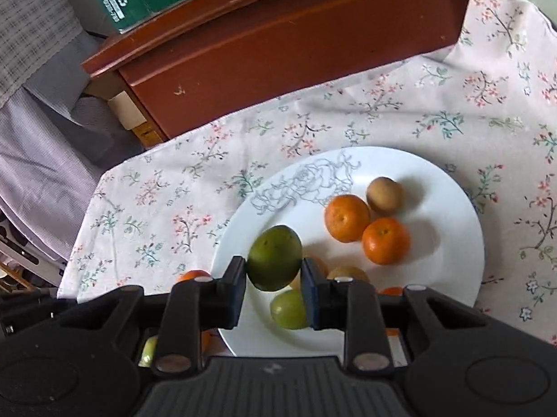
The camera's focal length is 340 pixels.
Looking through the camera, the oval green fruit near <275, 254> is about 14.0 cm away.
To fit around the orange near <347, 215>, the fingers should spread 3.2 cm.
From the viewpoint of this photo, the orange near <347, 215> is 22.8 cm away.
The white plate appears at a camera distance of 19.9 cm.
